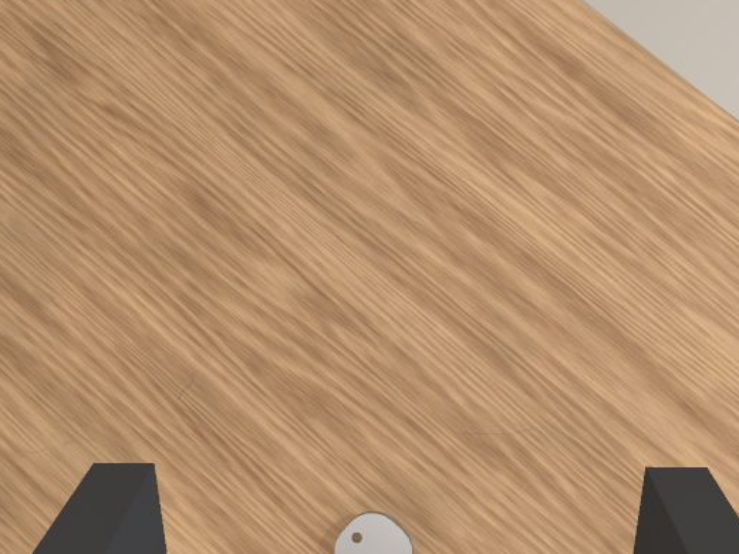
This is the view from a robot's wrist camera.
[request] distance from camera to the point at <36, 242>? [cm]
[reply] 31.0 centimetres
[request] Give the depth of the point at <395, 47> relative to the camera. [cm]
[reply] 29.3 centimetres
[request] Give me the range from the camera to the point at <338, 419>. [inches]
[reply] 11.3 inches
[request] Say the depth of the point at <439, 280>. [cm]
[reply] 28.6 centimetres
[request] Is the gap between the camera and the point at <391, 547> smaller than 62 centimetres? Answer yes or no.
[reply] yes
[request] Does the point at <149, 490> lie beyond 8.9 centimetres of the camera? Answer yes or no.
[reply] yes
